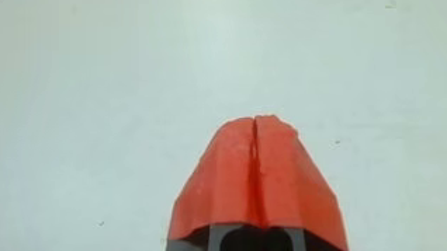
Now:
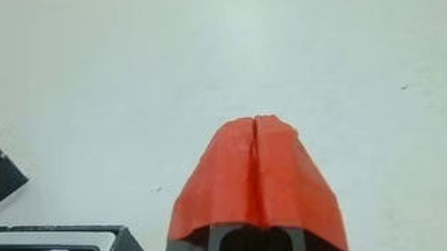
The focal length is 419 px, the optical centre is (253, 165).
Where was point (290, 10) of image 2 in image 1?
[248, 51]
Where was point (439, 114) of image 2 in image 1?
[364, 171]
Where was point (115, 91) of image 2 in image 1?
[72, 118]
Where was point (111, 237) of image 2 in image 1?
out of view
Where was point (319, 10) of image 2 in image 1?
[275, 54]
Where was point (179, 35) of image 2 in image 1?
[141, 65]
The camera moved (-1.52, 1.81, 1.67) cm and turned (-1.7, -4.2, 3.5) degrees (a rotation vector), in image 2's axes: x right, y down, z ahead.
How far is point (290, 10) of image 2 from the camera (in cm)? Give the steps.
Match in image 1: (248, 51)
Lens distortion: small
With the camera's turn undone = (248, 51) rotated by (1.7, 4.2, -3.5) degrees = (271, 37)
Shift in y = 37 - 10 = 27 px
Pixels from centre = 37 - 165 = -128 px
Depth = (focal length * move down - pixels from centre * move ahead) / shift = (419 * 1.81 - (-128) * 1.67) / 27 = (758.39 - (-213.76)) / 27 = 972.15 / 27 = 36.0 cm
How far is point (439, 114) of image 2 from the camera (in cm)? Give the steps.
Match in image 1: (364, 171)
Lens distortion: small
With the camera's turn undone = (364, 171) rotated by (1.7, 4.2, -3.5) degrees = (397, 151)
Shift in x = 397 - 439 = -42 px
Pixels from centre = 397 - 253 = 144 px
Depth = (focal length * move right - pixels from centre * move ahead) / shift = (419 * (-1.52) - 144 * 1.67) / (-42) = (-636.88 - 240.48) / (-42) = -877.36 / (-42) = 20.9 cm
